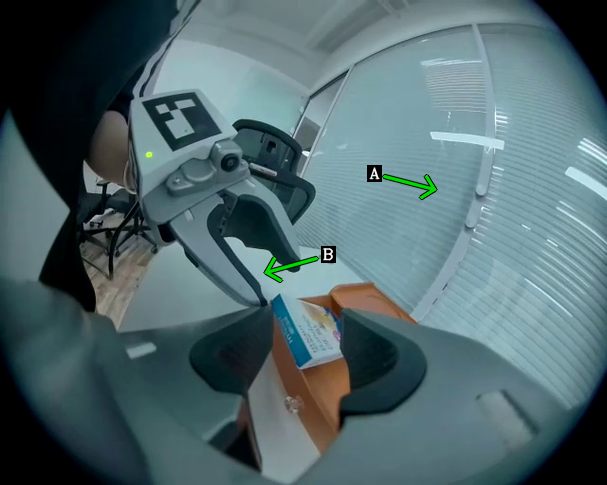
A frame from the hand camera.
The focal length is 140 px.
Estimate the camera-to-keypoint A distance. ~0.387 m
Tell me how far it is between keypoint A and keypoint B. ~0.621 m
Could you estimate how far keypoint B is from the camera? ~0.368 m
